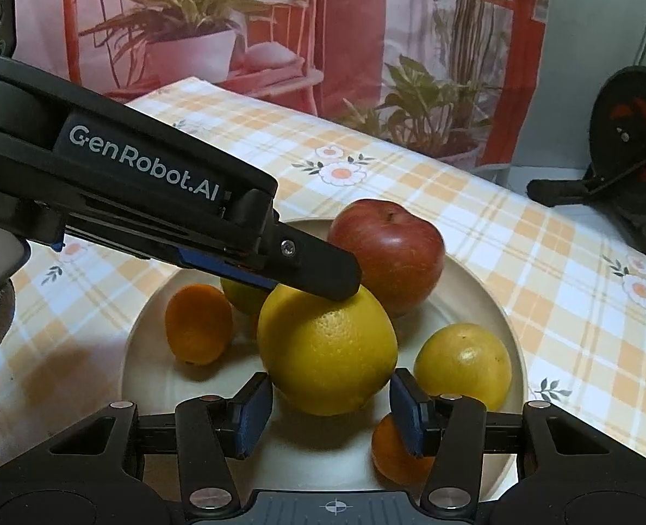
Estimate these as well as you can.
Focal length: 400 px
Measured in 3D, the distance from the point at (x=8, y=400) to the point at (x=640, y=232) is 145.6 centimetres.
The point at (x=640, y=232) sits 99.3 centimetres from the camera.
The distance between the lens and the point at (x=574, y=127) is 117.4 centimetres.
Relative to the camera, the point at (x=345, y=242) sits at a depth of 19.6 centimetres.
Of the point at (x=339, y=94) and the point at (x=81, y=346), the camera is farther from the point at (x=339, y=94).
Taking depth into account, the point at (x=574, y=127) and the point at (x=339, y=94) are 99.2 centimetres apart.
